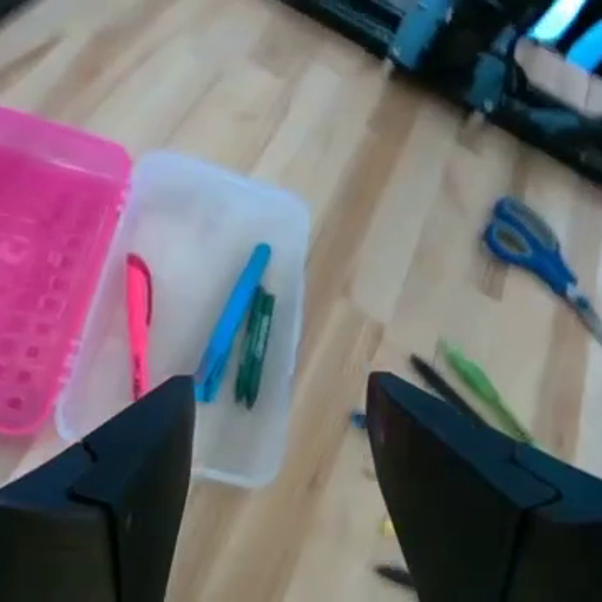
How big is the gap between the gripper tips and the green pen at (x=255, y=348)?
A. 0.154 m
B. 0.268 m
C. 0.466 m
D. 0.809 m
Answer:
B
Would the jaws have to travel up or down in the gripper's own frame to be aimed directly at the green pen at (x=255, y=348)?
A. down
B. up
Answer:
A
